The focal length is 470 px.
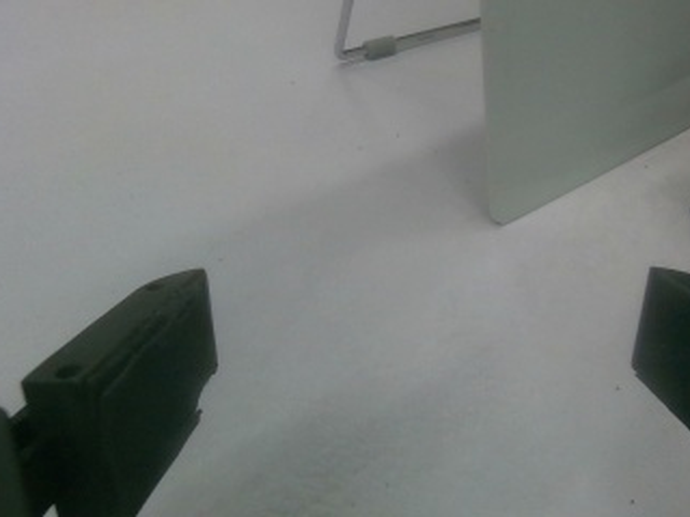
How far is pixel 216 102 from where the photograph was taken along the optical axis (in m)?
0.241

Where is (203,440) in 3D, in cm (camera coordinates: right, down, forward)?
(-3.8, 5.0, 13.0)

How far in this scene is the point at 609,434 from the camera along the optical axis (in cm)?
12.9

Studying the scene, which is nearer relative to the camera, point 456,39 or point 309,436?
point 309,436

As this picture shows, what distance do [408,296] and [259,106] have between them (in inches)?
5.33

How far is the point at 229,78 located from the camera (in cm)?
25.6

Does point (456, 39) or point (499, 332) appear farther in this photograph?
point (456, 39)

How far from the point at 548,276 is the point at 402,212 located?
0.062 m

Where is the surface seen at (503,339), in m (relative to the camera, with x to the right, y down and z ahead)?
(0.052, 0.027, 0.150)

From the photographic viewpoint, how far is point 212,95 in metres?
0.244

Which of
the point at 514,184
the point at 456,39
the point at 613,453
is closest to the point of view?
the point at 613,453

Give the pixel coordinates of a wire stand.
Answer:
(384, 46)

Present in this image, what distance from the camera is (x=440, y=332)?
0.152 m

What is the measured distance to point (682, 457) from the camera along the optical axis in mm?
124

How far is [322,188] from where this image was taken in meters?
0.199

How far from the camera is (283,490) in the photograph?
0.398ft

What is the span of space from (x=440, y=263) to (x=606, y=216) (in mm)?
79

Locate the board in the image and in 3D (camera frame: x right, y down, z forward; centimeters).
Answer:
(611, 85), at (11.1, -7.2, 18.7)

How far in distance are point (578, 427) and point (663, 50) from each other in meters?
0.172
